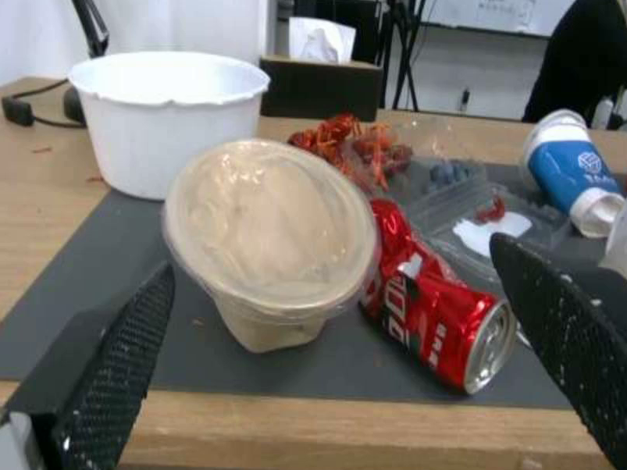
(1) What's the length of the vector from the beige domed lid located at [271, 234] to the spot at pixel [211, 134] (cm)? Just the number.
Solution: 14
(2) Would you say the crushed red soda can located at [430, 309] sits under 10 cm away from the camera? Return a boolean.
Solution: false
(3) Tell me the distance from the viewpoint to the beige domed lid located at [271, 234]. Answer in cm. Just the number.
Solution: 30
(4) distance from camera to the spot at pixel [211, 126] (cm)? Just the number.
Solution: 39
